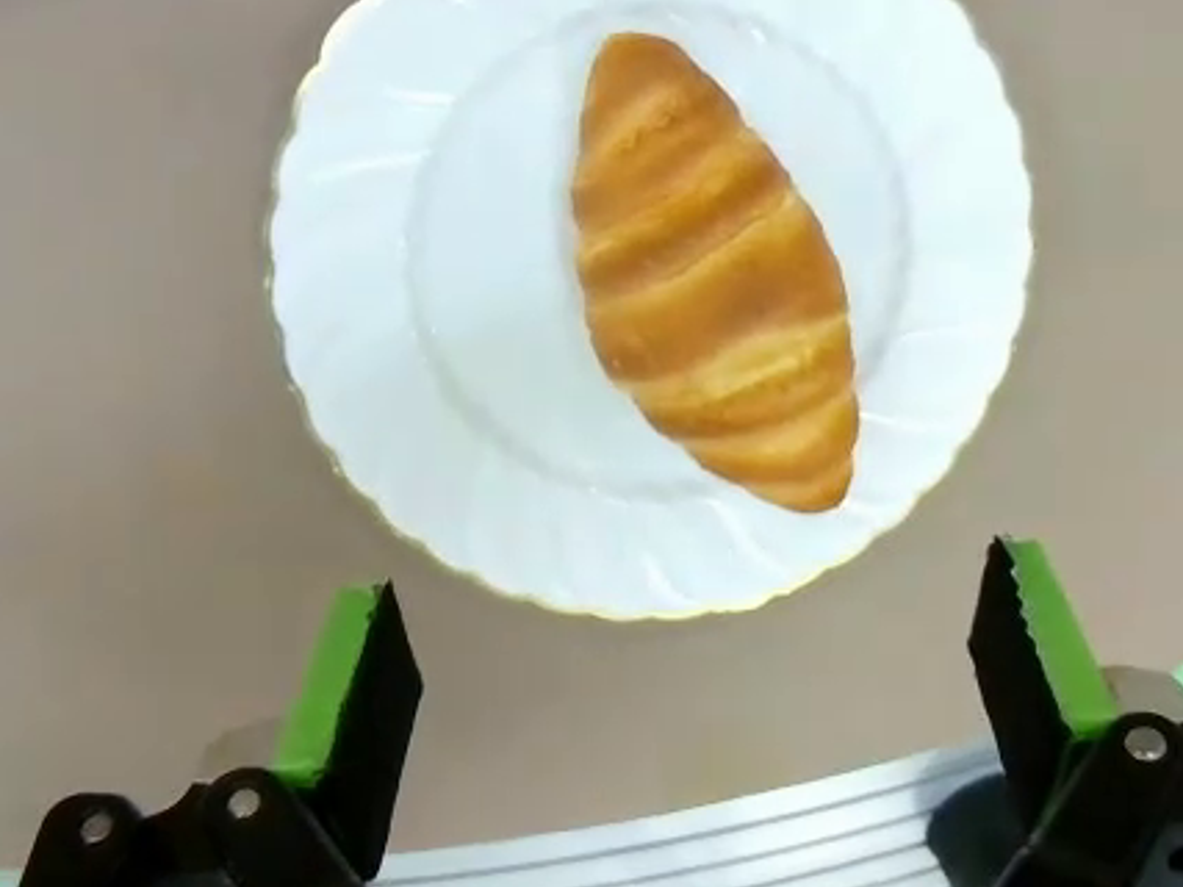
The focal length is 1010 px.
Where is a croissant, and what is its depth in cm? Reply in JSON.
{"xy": [707, 270], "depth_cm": 25.2}
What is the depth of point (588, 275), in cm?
26.8
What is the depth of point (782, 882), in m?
0.580
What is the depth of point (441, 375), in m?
0.290
